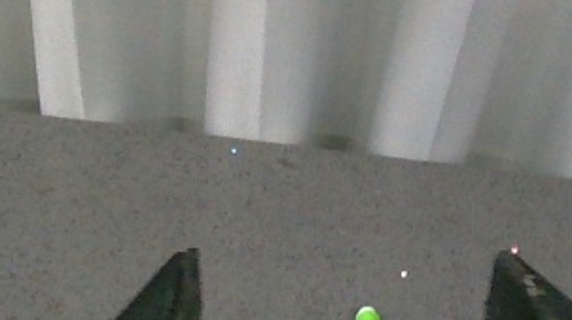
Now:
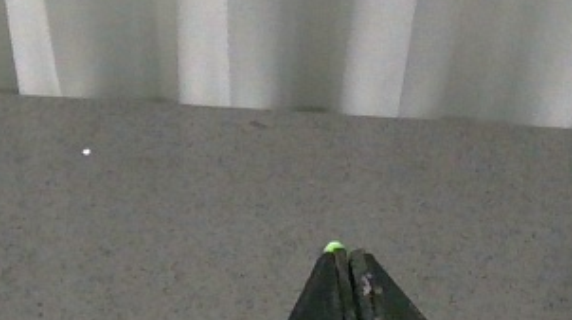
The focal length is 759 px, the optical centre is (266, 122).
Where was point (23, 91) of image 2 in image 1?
[46, 112]
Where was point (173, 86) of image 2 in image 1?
[198, 114]
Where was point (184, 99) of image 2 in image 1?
[210, 130]
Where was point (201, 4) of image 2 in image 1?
[237, 39]
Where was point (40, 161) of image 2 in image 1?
[65, 195]
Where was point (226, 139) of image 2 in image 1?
[254, 177]
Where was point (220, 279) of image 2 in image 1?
out of view
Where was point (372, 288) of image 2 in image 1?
on the gripper
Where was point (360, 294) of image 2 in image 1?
on the gripper
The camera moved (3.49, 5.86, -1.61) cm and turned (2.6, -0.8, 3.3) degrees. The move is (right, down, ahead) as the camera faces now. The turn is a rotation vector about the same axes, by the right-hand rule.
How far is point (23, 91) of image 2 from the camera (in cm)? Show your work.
Match in image 1: (46, 112)
Lens distortion: small
Corrected for the turn = (46, 112) rotated by (-2.6, 0.8, -3.3) degrees = (58, 159)
Shift in y = 159 - 91 = 68 px
Pixels from centre = 159 - 122 = 37 px
Depth = (focal length * move down - pixels from centre * move ahead) / shift = (759 * 5.86 - 37 * (-1.61)) / 68 = (4447.74 - (-59.57)) / 68 = 4507.31 / 68 = 66.3 cm
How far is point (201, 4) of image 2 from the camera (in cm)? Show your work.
Match in image 1: (237, 39)
Lens distortion: small
Corrected for the turn = (237, 39) rotated by (-2.6, 0.8, -3.3) degrees = (244, 75)
Shift in y = 75 - 4 = 71 px
Pixels from centre = 75 - 122 = -47 px
Depth = (focal length * move down - pixels from centre * move ahead) / shift = (759 * 5.86 - (-47) * (-1.61)) / 71 = (4447.74 - 75.67) / 71 = 4372.07 / 71 = 61.6 cm
